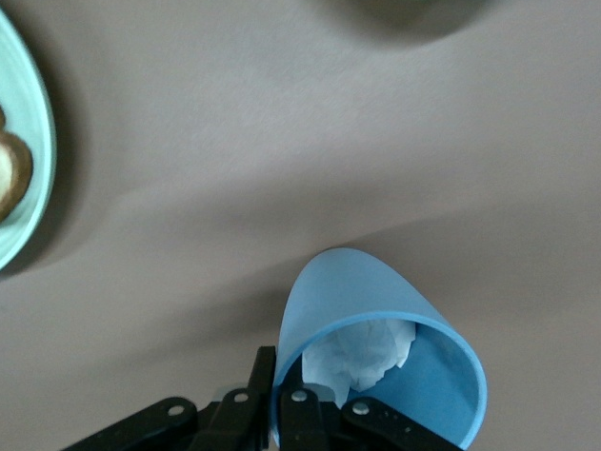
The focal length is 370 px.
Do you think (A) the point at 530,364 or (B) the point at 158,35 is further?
(A) the point at 530,364

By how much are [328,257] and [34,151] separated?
0.179 meters

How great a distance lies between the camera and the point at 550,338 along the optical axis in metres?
0.244

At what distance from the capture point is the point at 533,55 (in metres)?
0.207

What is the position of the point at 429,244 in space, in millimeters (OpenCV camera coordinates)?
(80, 12, 230)

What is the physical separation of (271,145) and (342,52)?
0.065 metres

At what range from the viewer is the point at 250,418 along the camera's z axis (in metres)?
0.107

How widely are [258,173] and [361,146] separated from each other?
6.3cm

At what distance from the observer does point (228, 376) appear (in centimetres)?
24.9

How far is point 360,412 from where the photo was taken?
0.106 m

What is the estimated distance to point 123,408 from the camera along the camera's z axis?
25.4 centimetres

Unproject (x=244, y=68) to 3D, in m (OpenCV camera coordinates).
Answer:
(-0.032, -0.088, 0.208)

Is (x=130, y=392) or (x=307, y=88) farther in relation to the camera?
(x=130, y=392)

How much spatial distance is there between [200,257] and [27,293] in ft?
0.379

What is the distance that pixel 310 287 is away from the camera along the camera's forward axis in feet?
0.550

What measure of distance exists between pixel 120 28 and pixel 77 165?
0.081 metres

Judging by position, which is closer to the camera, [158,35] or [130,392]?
[158,35]

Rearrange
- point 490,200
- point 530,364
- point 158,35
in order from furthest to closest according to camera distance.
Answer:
point 530,364 > point 490,200 > point 158,35

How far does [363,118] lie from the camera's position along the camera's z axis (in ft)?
0.701

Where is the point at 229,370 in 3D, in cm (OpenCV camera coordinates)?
(-4.8, 9.8, 24.8)

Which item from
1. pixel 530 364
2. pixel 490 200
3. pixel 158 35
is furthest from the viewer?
pixel 530 364

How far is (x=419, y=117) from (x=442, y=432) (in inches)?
6.35

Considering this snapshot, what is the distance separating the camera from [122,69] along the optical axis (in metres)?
0.207
